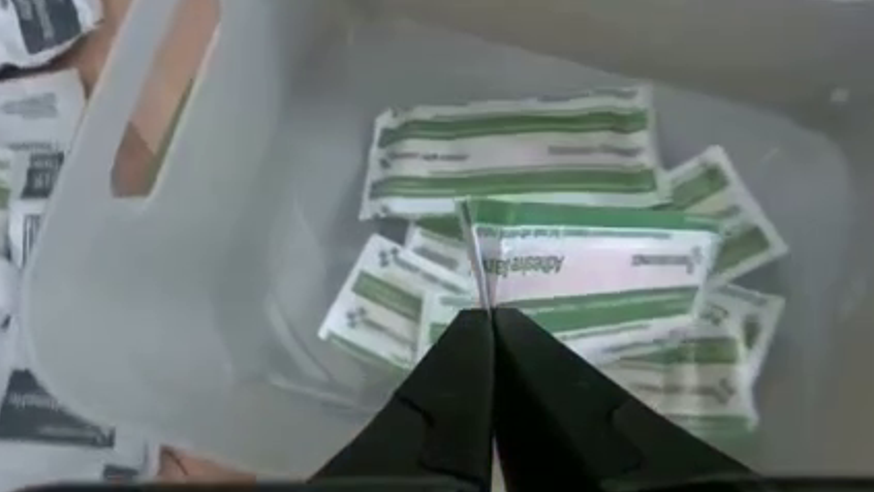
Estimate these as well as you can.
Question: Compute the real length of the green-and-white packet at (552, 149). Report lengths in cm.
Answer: about 8.5 centimetres

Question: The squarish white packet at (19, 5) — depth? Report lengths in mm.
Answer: about 226 millimetres

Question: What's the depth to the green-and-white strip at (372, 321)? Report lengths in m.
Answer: about 0.186 metres

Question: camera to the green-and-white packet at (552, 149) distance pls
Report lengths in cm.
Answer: about 19.6 centimetres

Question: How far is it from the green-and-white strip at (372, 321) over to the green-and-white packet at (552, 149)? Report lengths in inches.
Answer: about 2.8 inches

